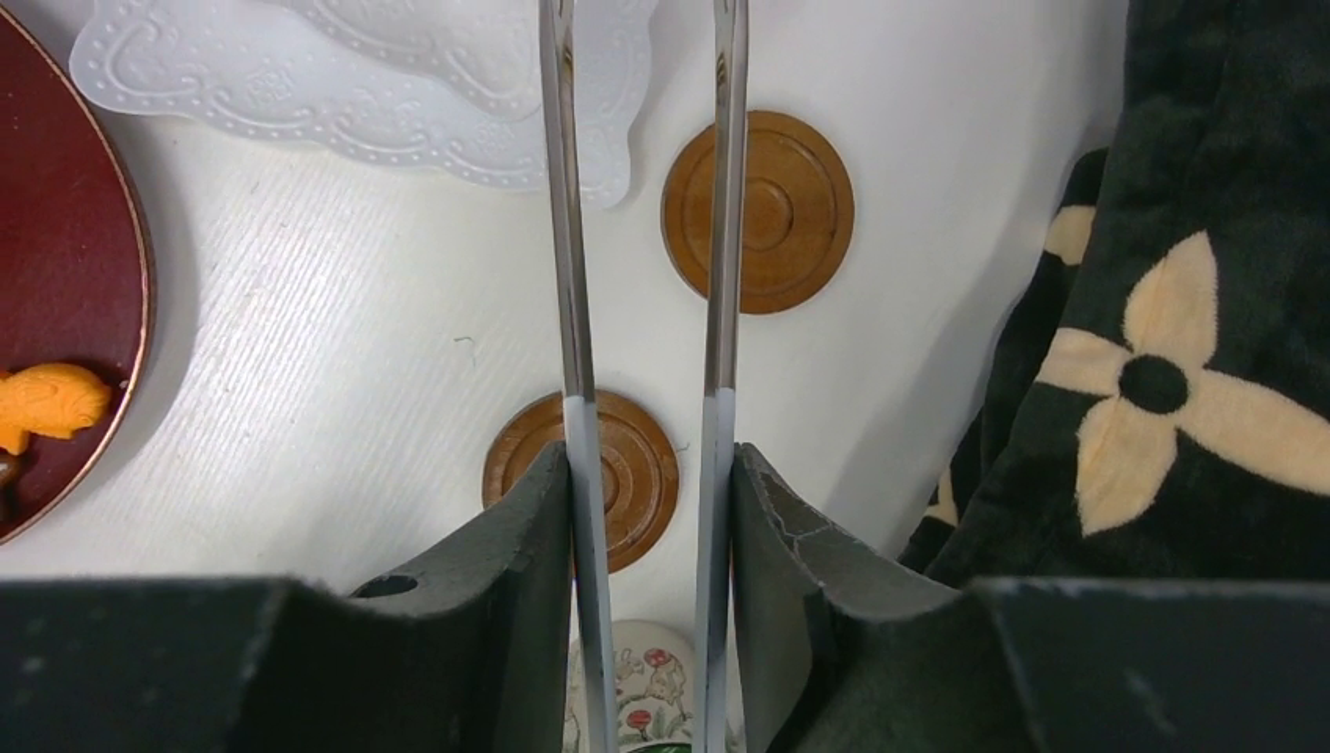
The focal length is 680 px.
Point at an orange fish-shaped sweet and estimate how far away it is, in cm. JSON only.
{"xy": [52, 396], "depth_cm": 30.9}
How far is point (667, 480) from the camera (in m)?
0.386
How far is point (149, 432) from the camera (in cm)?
33.8
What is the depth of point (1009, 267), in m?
0.418
